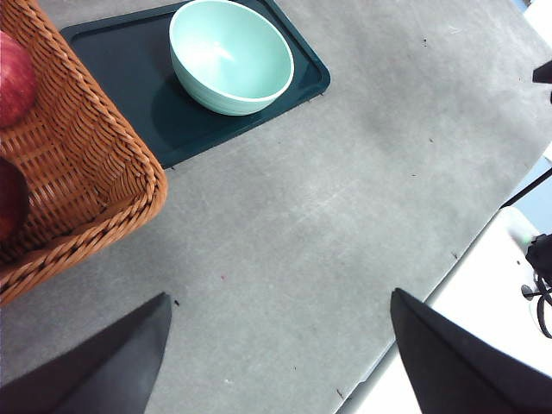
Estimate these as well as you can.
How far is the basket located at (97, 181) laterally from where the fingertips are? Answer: 5.8in to the left
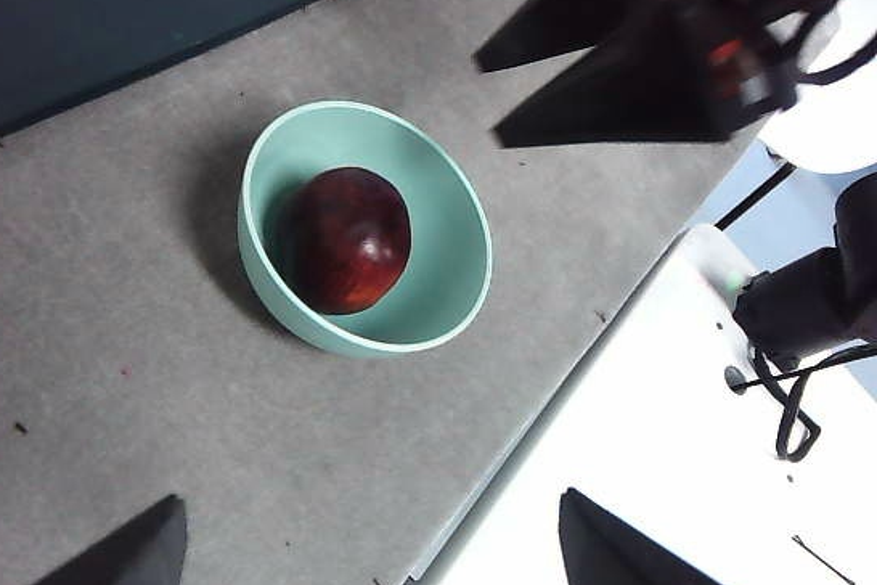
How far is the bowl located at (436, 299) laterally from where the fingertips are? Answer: 1.1in to the right
